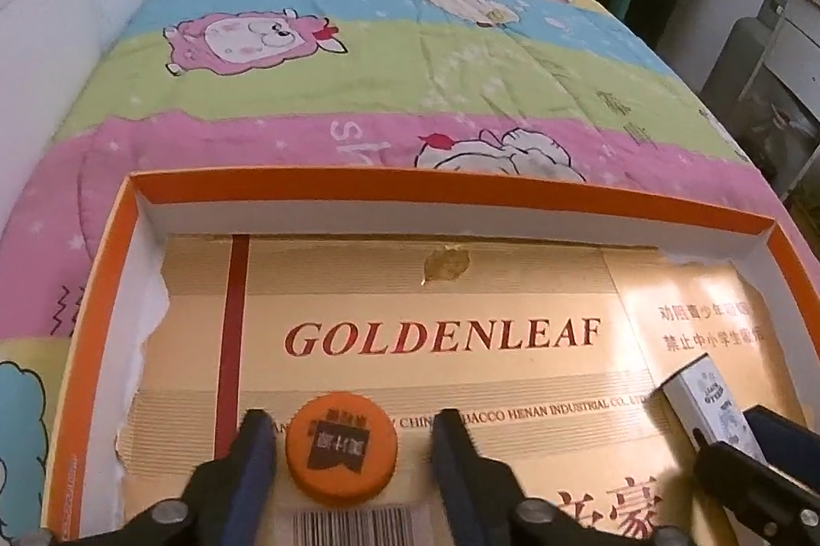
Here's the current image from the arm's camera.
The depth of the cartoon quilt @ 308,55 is 25.6 centimeters.
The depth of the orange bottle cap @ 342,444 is 11.1 centimeters.
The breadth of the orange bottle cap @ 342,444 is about 2.7 centimeters.
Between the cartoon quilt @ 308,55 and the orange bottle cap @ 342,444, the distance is 23.5 centimeters.
